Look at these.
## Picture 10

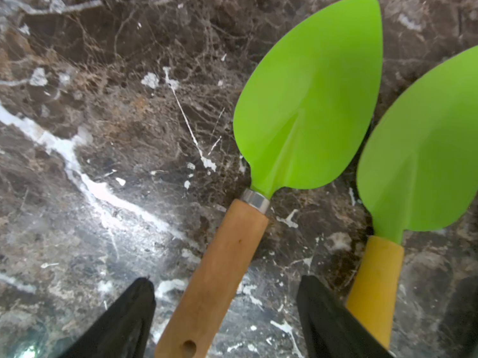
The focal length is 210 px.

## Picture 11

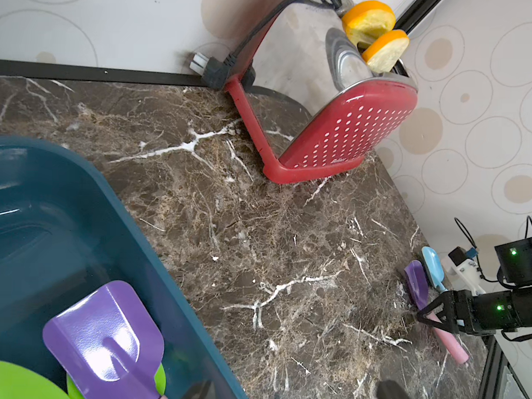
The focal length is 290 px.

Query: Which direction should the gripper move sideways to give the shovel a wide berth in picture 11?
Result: right
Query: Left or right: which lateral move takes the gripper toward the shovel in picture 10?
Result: right
